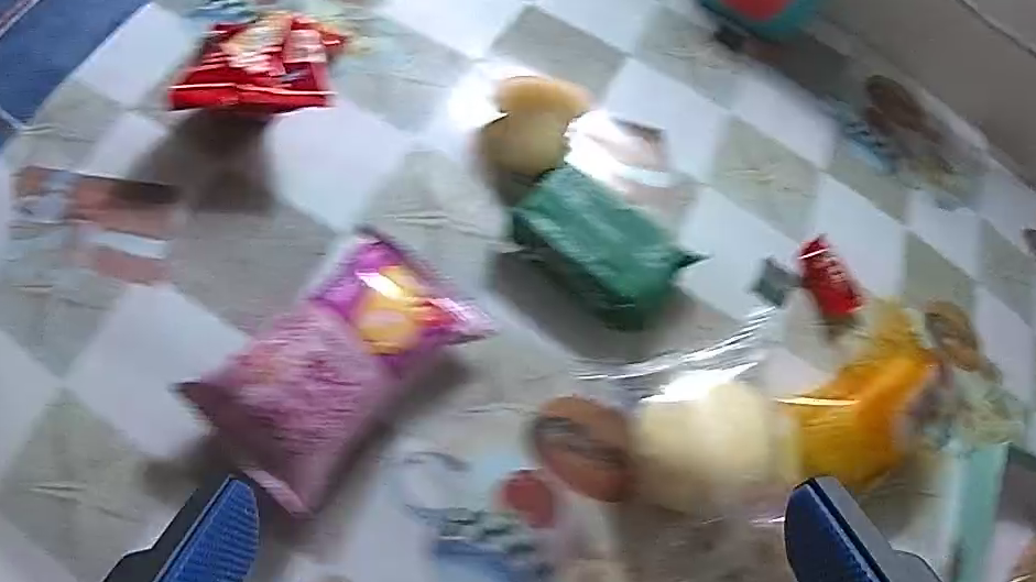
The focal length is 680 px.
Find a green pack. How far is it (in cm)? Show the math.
Position in the image: (589, 240)
Edges: (527, 194), (666, 299)
Size in pixels = √((666 − 527)² + (299 − 194)²) = 174 px
Actual size ≈ 7.3 cm
Distance from the camera = focal length × actual size / size in pixels = 680 × 7.3 / 174 = 28.5 cm
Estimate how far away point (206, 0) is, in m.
0.322
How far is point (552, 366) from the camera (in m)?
0.282
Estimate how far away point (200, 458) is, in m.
0.234
